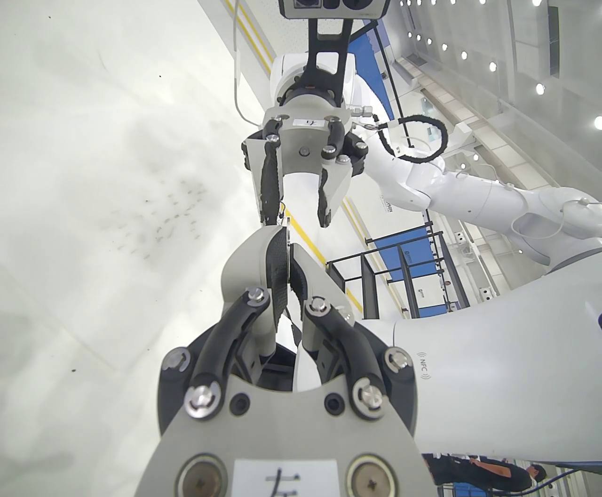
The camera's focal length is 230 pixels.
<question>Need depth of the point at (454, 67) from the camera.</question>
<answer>Its depth is about 5.061 meters.</answer>
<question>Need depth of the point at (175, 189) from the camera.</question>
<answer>Its depth is about 0.269 meters.</answer>
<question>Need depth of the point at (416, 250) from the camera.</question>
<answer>Its depth is about 3.531 meters.</answer>
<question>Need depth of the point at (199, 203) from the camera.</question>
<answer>Its depth is about 0.297 meters.</answer>
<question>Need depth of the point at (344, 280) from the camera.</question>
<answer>Its depth is about 2.747 meters.</answer>
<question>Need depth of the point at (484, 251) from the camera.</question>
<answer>Its depth is about 4.521 meters.</answer>
